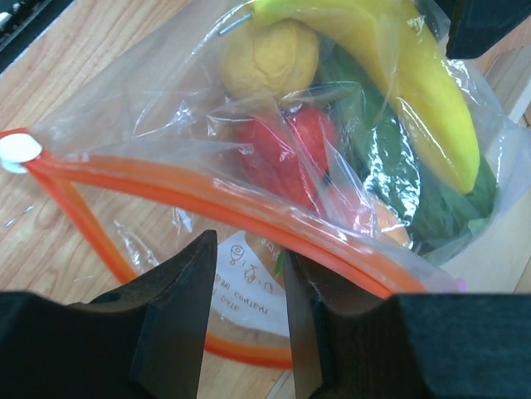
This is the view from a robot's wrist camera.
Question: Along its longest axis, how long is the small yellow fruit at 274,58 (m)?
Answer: 0.052 meters end to end.

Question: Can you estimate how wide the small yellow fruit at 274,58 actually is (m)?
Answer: Close to 0.032 meters.

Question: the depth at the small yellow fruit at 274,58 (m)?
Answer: I'd say 0.165 meters.

